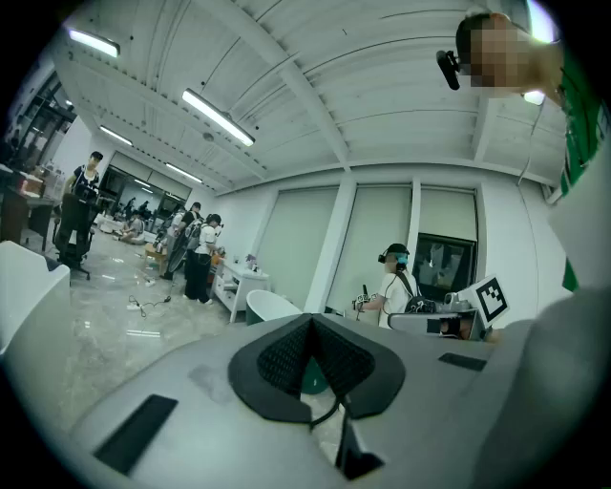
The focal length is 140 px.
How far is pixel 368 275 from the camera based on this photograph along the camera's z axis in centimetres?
169.3

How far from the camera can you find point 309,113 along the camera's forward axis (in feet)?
4.12

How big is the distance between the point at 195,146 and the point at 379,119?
12.300 ft

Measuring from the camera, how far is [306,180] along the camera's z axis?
2.51 metres

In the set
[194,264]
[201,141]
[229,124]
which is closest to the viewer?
[229,124]

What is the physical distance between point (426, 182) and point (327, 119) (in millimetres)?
1462

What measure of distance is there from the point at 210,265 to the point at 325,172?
2.49m

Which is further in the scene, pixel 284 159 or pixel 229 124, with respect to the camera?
pixel 284 159

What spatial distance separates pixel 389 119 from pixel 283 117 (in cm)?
134.7

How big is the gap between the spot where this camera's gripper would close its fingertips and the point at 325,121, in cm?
192.1

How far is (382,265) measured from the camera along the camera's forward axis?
5.342 feet

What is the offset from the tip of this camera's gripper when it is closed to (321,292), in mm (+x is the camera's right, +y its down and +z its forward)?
(150, 560, 1650)

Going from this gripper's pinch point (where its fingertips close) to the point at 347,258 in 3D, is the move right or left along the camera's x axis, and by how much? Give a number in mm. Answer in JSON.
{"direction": "right", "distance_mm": 521}

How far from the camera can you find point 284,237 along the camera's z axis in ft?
8.68

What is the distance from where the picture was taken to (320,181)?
2400 millimetres

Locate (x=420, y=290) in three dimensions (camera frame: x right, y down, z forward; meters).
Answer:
(1.280, 0.535, 1.368)

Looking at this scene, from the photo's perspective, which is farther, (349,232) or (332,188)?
(332,188)

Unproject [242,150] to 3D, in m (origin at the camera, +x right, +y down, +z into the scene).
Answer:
(-1.332, -1.877, 2.430)

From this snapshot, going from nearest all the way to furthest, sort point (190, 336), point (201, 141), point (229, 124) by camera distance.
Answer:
point (190, 336), point (229, 124), point (201, 141)

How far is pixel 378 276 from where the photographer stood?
1618 millimetres

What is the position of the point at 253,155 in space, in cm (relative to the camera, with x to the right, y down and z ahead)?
(-111.7, -180.4, 254.0)

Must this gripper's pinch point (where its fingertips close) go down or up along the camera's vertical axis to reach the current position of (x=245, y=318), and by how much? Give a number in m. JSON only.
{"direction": "down", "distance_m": 1.194}

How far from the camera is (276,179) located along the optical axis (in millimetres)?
2873

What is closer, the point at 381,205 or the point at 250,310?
the point at 250,310

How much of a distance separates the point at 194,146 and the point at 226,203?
2124 millimetres

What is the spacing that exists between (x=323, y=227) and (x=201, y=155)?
3575 mm

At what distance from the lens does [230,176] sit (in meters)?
3.68
